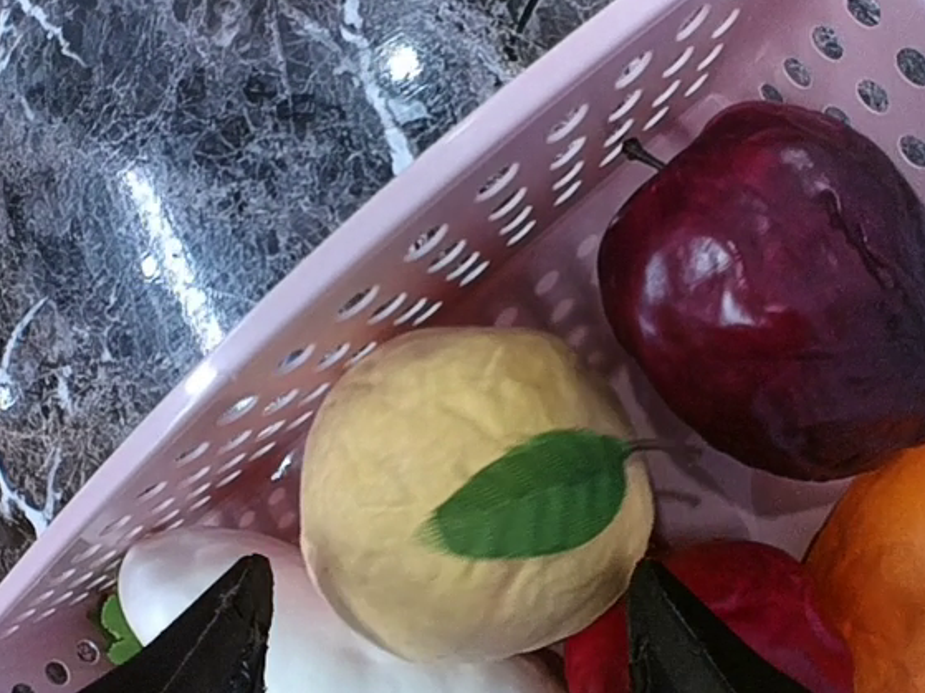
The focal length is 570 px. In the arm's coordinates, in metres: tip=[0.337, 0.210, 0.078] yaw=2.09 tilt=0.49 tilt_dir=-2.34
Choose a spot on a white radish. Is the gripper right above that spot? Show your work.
White radish: pixel (318, 659)
Where the gripper would land: (450, 591)
Gap right in the image: about -0.033 m
Gap up in the image: about -0.030 m
Image right, in the arm's axes = (cos(yaw), sin(yaw)) = (cos(2.09), sin(2.09)) = (-0.496, 0.868)
Image up, in the arm's axes = (-sin(yaw), cos(yaw)) = (-0.868, -0.496)
Move = gap right * image right + gap up * image up = -0.033 * (-0.496, 0.868) + (-0.030) * (-0.868, -0.496) = (0.042, -0.014) m
Goal = tip + move = (0.337, 0.210) + (0.042, -0.014) = (0.379, 0.196) m
Length of the move = sqrt(0.042^2 + (-0.014)^2) = 0.044 m
Lined up (within 0.02 m)? 0.044 >= 0.02, so no
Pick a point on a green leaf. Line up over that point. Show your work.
Green leaf: pixel (538, 501)
Where the gripper would land: (450, 591)
Gap right in the image: about 0.015 m
Gap up in the image: about 0.019 m
Image right, in the arm's axes = (cos(yaw), sin(yaw)) = (cos(2.09), sin(2.09)) = (-0.496, 0.868)
Image up, in the arm's axes = (-sin(yaw), cos(yaw)) = (-0.868, -0.496)
Move = gap right * image right + gap up * image up = 0.015 * (-0.496, 0.868) + 0.019 * (-0.868, -0.496) = (-0.024, 0.004) m
Goal = tip + move = (0.337, 0.210) + (-0.024, 0.004) = (0.313, 0.214) m
Length of the move = sqrt((-0.024)^2 + 0.004^2) = 0.024 m
Lined up before the move (within 0.02 m)? 0.024 >= 0.02, so no
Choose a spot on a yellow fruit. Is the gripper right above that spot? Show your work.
Yellow fruit: pixel (427, 411)
Where the gripper would land: (450, 591)
Gap right in the image: about -0.003 m
Gap up in the image: about 0.034 m
Image right, in the arm's axes = (cos(yaw), sin(yaw)) = (cos(2.09), sin(2.09)) = (-0.496, 0.868)
Image up, in the arm's axes = (-sin(yaw), cos(yaw)) = (-0.868, -0.496)
Move = gap right * image right + gap up * image up = -0.003 * (-0.496, 0.868) + 0.034 * (-0.868, -0.496) = (-0.028, -0.019) m
Goal = tip + move = (0.337, 0.210) + (-0.028, -0.019) = (0.309, 0.191) m
Length of the move = sqrt((-0.028)^2 + (-0.019)^2) = 0.034 m
Lined up (within 0.02 m)? 0.034 >= 0.02, so no
